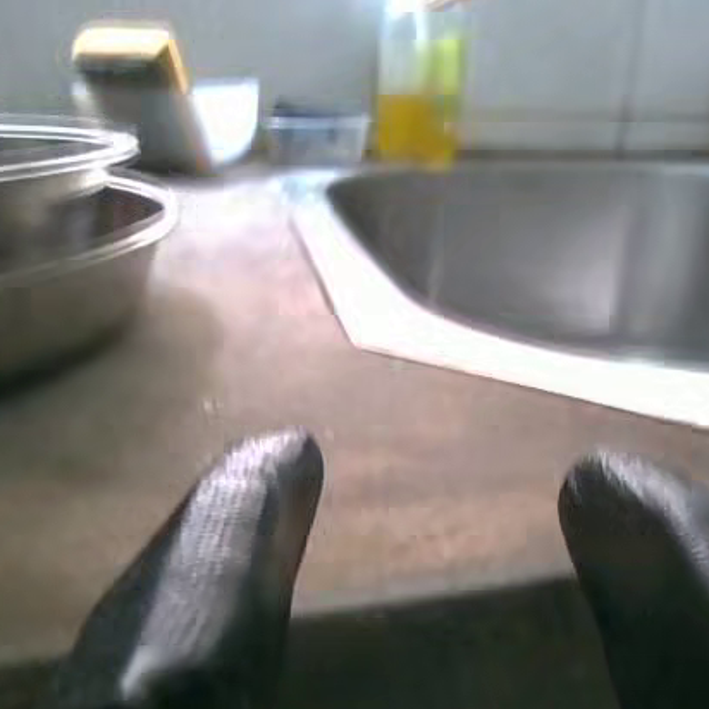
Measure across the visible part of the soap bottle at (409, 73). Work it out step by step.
Actual span ≈ 6.9 cm
Endpoints: (380, 71), (464, 77)
Span in pixels = √((464 - 380)² + (77 - 71)²) = 84 px
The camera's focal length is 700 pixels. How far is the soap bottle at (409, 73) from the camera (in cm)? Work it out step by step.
Depth = focal length × actual span / span in pixels = 700 × 6.9 / 84 = 57.5 cm
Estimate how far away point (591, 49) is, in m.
0.648
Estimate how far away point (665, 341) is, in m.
0.674
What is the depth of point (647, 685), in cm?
7.6
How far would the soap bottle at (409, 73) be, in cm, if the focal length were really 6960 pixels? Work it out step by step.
Depth = focal length × actual span / span in pixels = 6960 × 6.9 / 84 = 571.7 cm
